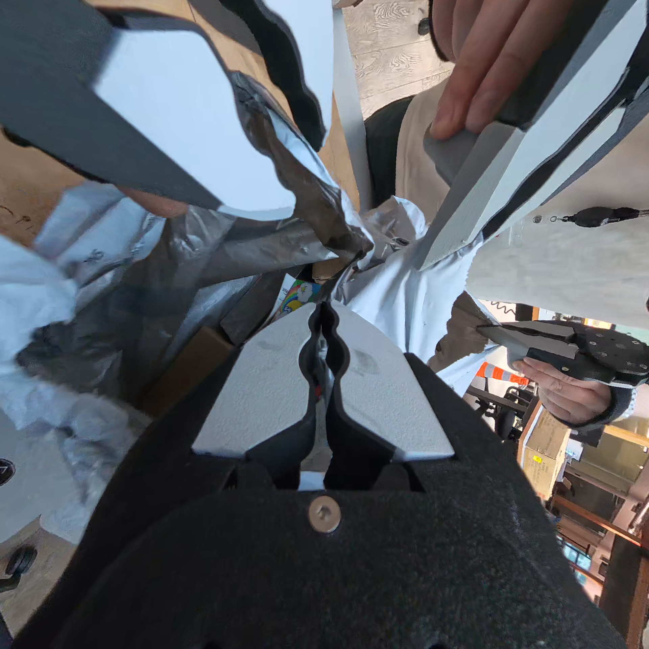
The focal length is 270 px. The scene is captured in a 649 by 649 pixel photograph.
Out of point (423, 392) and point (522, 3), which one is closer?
point (423, 392)

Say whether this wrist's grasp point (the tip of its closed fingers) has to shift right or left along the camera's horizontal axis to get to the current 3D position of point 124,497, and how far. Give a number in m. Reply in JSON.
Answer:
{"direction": "left", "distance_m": 0.040}

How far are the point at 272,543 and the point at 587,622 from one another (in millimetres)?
50

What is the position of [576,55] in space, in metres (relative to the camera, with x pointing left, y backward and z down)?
(-0.074, -0.080, -0.079)

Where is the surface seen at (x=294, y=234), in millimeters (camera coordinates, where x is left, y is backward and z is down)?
(25, -229, -76)

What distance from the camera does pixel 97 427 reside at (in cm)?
22.1

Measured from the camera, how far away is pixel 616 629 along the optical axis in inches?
190.74

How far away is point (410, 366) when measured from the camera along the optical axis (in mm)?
89

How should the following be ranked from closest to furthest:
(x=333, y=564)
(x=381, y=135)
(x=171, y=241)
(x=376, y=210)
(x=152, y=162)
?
(x=333, y=564) < (x=152, y=162) < (x=376, y=210) < (x=171, y=241) < (x=381, y=135)

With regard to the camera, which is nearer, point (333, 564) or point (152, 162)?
point (333, 564)

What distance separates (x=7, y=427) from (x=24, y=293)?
8.54 inches

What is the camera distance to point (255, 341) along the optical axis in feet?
0.32

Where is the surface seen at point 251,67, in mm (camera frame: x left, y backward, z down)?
(78, -289, -273)

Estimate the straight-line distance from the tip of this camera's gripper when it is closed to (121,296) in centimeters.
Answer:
21.1

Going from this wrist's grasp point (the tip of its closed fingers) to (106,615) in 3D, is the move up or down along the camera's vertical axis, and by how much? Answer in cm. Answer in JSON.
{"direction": "down", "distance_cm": 5.0}

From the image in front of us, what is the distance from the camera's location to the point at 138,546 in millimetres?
45

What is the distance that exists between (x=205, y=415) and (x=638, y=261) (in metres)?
0.47

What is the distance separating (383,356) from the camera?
0.09 m

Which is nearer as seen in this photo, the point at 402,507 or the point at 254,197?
the point at 402,507

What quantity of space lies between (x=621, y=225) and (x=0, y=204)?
0.59m

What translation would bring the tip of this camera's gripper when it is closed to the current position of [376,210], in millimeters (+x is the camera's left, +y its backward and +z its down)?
(-35, -39, -67)

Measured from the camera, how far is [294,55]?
86 millimetres

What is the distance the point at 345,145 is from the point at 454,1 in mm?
292

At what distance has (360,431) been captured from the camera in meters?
0.07

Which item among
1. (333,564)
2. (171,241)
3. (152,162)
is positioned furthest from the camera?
(171,241)

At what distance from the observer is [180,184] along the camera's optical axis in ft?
0.24

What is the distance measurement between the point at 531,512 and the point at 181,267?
0.28 metres
